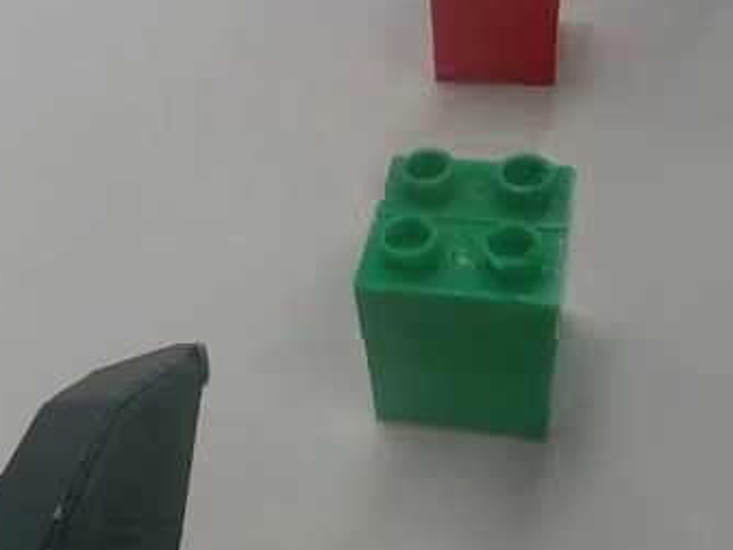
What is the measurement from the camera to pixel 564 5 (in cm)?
23.8

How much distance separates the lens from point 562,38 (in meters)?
0.227

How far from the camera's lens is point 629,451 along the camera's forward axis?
138 millimetres

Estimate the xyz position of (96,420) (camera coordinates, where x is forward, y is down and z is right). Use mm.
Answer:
(73, 12, -23)

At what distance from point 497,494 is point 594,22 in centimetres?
14.6

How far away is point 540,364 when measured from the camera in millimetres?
130

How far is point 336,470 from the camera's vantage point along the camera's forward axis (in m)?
0.142

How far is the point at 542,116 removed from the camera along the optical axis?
0.206m

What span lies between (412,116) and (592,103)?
0.044 metres

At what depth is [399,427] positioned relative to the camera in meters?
0.147

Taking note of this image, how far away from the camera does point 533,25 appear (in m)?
0.206

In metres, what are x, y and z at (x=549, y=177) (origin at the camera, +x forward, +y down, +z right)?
(0.135, -0.015, 0.029)

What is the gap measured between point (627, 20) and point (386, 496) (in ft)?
0.502

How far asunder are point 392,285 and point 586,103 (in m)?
0.103

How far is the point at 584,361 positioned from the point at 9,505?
109 mm

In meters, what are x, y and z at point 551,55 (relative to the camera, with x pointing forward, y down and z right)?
(0.210, -0.054, 0.045)

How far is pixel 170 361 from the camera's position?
0.091m
